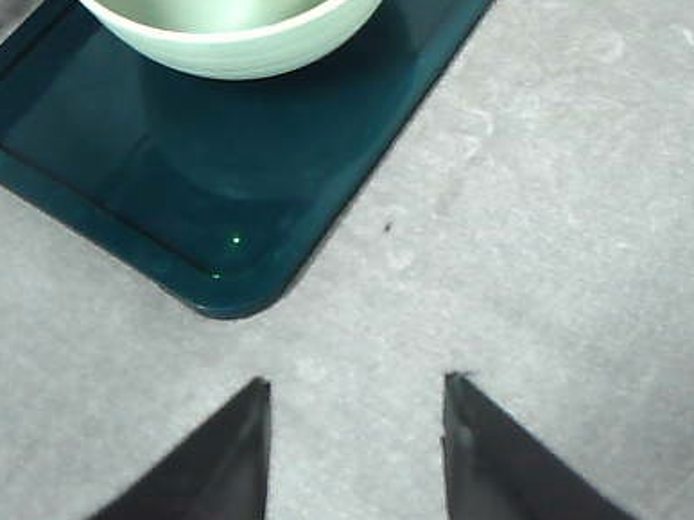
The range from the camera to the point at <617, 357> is 0.274 meters.
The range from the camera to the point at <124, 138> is 0.319 meters.
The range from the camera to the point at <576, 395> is 0.271 meters.
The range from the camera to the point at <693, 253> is 0.286 meters.
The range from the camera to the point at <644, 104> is 0.309 meters.
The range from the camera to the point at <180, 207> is 0.305 meters.
